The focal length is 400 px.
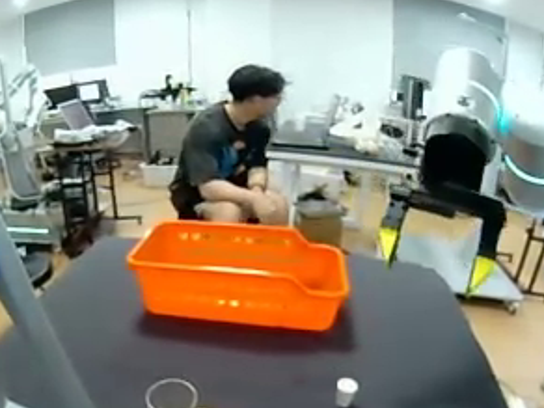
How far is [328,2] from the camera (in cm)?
479.0

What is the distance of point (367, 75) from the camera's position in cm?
508.4

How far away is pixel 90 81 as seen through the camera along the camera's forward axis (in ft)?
16.834

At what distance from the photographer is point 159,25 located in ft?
16.430

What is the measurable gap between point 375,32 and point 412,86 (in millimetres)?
865

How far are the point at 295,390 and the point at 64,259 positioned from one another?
7.582ft

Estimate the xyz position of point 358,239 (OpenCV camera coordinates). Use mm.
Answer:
(662, 249, 2973)

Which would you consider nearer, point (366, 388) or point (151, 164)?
point (366, 388)

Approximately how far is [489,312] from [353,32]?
13.357 feet

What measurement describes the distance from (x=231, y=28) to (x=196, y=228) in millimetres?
4889

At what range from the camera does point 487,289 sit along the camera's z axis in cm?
206.0

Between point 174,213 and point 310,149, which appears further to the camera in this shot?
point 174,213

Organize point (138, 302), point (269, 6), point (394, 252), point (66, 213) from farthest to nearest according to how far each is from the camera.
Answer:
1. point (269, 6)
2. point (66, 213)
3. point (138, 302)
4. point (394, 252)

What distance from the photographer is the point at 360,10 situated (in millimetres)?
4803

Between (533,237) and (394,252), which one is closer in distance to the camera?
(394,252)

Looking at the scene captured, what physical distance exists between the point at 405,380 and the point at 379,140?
171.5 cm

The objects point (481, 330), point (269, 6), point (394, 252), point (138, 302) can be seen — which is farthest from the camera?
point (269, 6)

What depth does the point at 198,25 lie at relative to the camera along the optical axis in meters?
5.002

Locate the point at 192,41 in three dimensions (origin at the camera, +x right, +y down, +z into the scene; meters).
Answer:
(-0.973, -2.281, 5.071)

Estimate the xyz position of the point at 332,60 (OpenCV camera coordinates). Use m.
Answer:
(0.846, -1.948, 5.045)

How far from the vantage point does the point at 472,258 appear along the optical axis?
2296 mm

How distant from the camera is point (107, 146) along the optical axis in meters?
2.159

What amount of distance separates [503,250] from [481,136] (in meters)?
3.241
